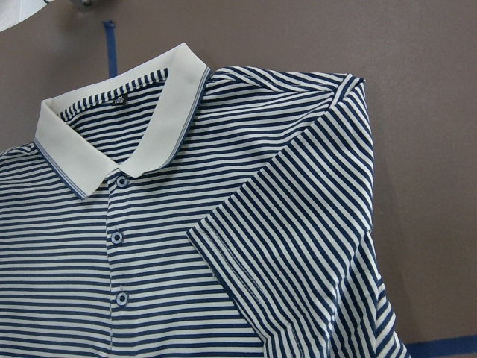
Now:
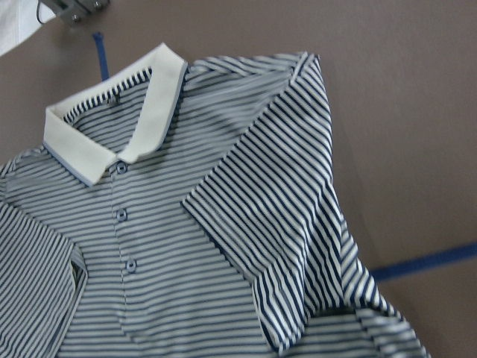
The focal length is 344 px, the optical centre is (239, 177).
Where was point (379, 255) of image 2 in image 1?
[421, 328]
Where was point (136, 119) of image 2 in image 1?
[145, 126]
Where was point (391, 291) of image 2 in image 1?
out of view
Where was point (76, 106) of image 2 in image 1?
[76, 102]
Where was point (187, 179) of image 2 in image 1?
[197, 204]
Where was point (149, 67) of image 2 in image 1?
[165, 68]
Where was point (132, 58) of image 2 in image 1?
[146, 55]
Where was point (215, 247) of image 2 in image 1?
[223, 290]
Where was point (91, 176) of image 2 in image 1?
[85, 186]
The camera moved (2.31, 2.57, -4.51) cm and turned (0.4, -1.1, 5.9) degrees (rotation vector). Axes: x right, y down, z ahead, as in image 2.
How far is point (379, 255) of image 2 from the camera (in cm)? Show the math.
Same point in image 1: (421, 328)
Lens distortion: small
With the camera's turn undone = (421, 328) rotated by (-0.4, 1.1, -5.9) degrees = (445, 312)
Disparity in x = 445 − 379 = 66 px
Pixels from centre = 445 − 239 = 206 px
Depth = (focal length × move right − pixels from centre × move ahead) ÷ disparity = (344 × 2.31 − 206 × (-4.51)) ÷ 66 = (794.64 − (-929.06)) ÷ 66 = 1723.7 ÷ 66 = 26.1 cm
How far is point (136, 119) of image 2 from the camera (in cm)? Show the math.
Same point in image 1: (145, 126)
Lens distortion: small
With the camera's turn undone = (145, 126) rotated by (-0.4, 1.1, -5.9) degrees = (148, 138)
Disparity in y = 138 − 119 = 19 px
Pixels from centre = 138 − 177 = -39 px
Depth = (focal length × move down − pixels from centre × move ahead) ÷ disparity = (344 × 2.57 − (-39) × (-4.51)) ÷ 19 = (884.08 − 175.89) ÷ 19 = 708.19 ÷ 19 = 37.3 cm
